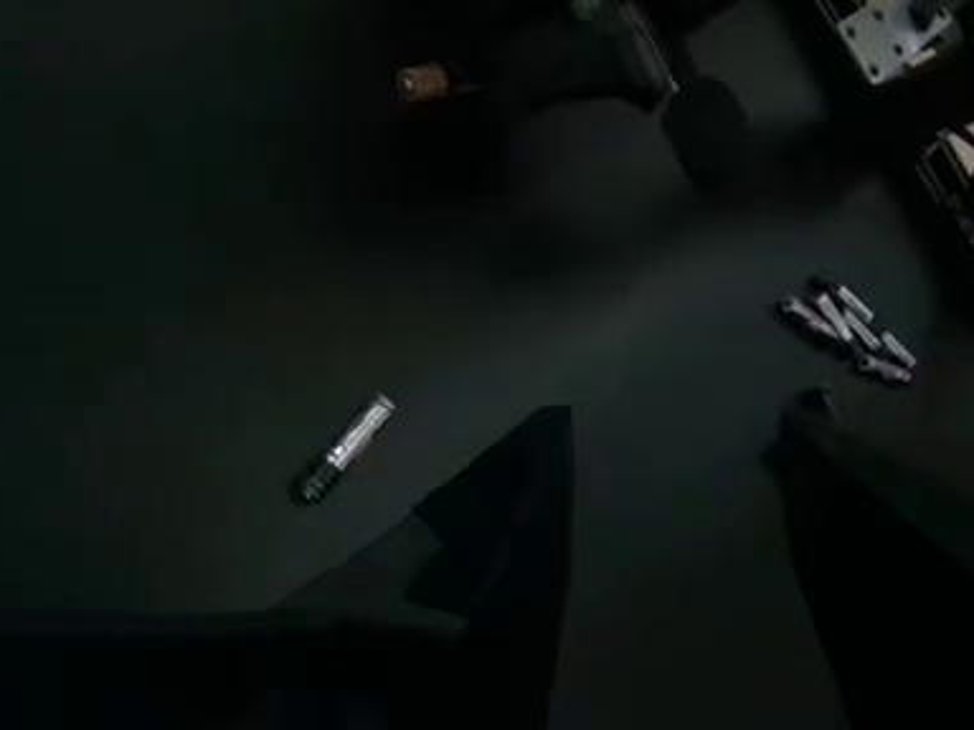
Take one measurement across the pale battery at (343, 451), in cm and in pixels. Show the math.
Actual size ~ 4.6 cm
Opposite edges: (300, 501), (389, 400)
Size in pixels = sqrt((389 - 300)**2 + (501 - 400)**2) = 135 px
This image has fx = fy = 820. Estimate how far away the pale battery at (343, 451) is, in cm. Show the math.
Distance = focal length * actual size / size in pixels = 820 * 4.6 / 135 = 27.9 cm
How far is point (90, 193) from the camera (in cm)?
26.4
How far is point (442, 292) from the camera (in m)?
0.335
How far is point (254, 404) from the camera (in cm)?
27.6
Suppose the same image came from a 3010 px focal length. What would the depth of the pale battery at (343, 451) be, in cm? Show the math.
Distance = focal length * actual size / size in pixels = 3010 * 4.6 / 135 = 102.6 cm
